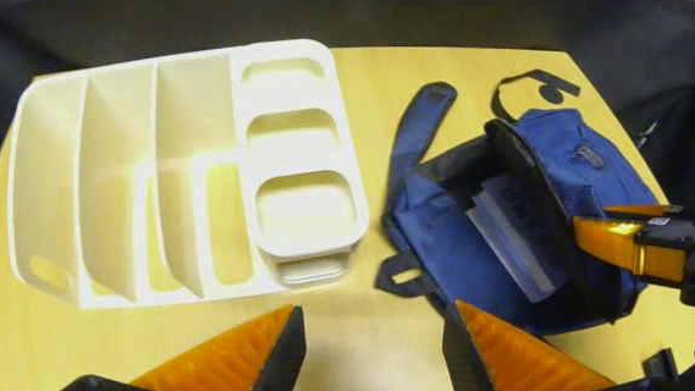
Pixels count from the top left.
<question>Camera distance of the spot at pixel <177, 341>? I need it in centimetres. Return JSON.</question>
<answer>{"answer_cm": 37}</answer>
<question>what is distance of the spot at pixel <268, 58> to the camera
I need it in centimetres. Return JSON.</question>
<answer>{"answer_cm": 35}</answer>
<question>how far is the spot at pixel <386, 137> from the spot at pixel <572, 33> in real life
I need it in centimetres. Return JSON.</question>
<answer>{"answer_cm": 47}</answer>
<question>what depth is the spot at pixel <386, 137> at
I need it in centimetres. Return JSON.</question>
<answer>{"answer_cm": 54}</answer>
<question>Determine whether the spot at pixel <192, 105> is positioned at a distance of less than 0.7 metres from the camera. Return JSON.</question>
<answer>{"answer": true}</answer>
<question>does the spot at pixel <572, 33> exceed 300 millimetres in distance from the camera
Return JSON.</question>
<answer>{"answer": true}</answer>
